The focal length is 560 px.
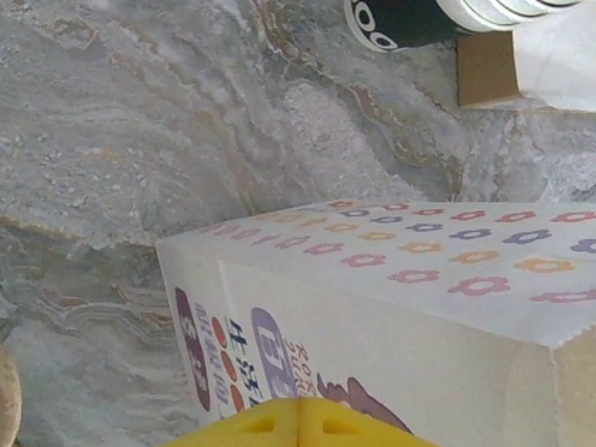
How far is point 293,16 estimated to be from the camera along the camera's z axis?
1.209 ft

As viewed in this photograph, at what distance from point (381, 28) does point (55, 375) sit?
28.9cm

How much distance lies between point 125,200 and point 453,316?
242 millimetres

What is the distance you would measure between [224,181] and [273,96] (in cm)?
6.6

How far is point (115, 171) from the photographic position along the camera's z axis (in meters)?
0.317

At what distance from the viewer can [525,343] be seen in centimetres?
10.2

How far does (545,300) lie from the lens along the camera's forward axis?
118 millimetres

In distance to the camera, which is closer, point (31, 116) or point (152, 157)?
point (31, 116)

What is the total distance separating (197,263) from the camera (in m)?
0.267

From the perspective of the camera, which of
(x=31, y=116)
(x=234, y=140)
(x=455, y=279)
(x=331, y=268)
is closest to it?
(x=455, y=279)

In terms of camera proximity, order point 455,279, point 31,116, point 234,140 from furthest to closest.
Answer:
1. point 234,140
2. point 31,116
3. point 455,279

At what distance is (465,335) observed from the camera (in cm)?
11.6

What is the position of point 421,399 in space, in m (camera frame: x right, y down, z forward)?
(0.030, 0.043, 0.134)

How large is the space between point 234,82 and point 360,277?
8.69 inches

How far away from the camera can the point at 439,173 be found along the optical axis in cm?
43.2

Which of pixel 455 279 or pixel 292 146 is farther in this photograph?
pixel 292 146

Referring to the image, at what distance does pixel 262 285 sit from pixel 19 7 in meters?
0.211

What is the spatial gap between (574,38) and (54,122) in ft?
1.339

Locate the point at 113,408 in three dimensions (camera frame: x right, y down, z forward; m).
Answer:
(-0.107, 0.107, 0.320)

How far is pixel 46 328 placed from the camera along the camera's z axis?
30.1cm

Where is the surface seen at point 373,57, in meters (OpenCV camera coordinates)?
(0.054, -0.119, 0.400)

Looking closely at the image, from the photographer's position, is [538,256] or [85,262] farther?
[85,262]

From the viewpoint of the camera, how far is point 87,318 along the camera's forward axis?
312mm
